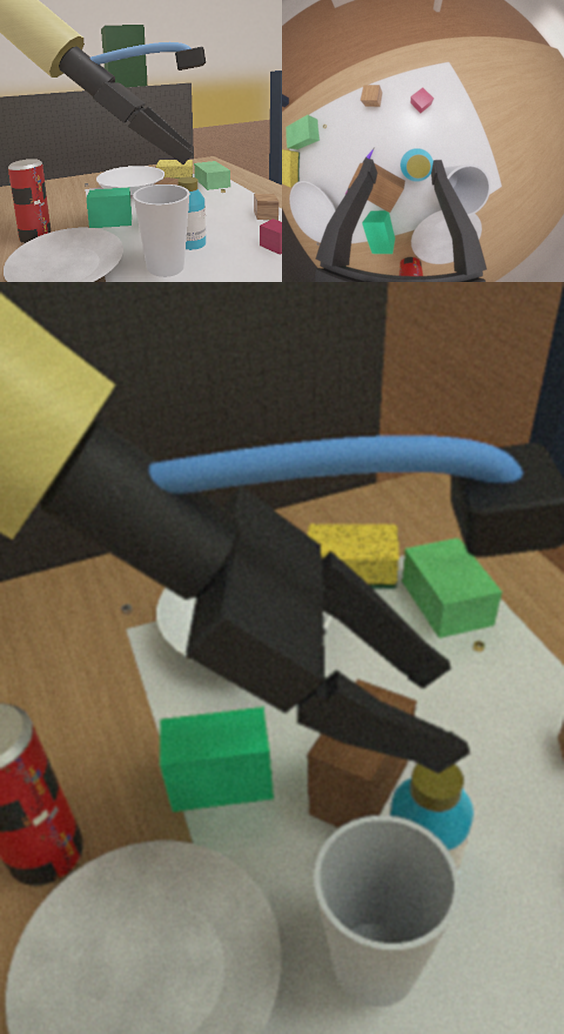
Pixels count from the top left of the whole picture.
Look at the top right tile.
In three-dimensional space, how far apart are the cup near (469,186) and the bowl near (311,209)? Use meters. 0.373 meters.
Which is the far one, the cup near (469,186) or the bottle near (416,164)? The cup.
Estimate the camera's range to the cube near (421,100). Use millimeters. 243 millimeters.
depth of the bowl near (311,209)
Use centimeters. 21.2 centimeters.
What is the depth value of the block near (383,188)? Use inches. 7.1 inches.
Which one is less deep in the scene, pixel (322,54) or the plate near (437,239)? The plate near (437,239).
